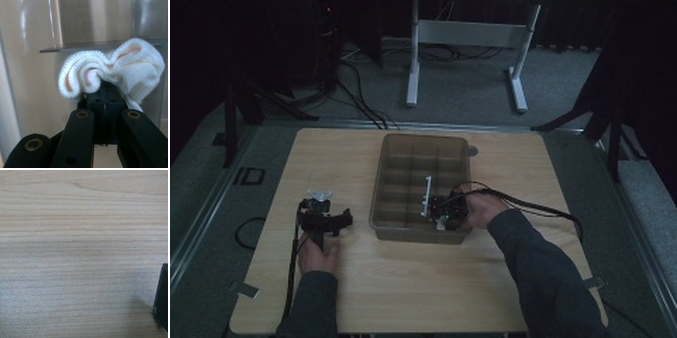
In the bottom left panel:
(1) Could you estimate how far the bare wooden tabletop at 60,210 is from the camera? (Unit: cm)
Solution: It's 16.6 centimetres away.
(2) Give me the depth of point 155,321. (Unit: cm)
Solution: 13.6 centimetres.
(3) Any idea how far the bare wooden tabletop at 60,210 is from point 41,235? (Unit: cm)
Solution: About 2.5 centimetres.
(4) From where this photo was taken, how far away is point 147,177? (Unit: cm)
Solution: 19.0 centimetres, roughly.
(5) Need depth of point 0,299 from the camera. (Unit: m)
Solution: Around 0.130 metres.
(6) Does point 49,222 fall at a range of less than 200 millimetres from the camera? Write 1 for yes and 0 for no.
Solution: 1
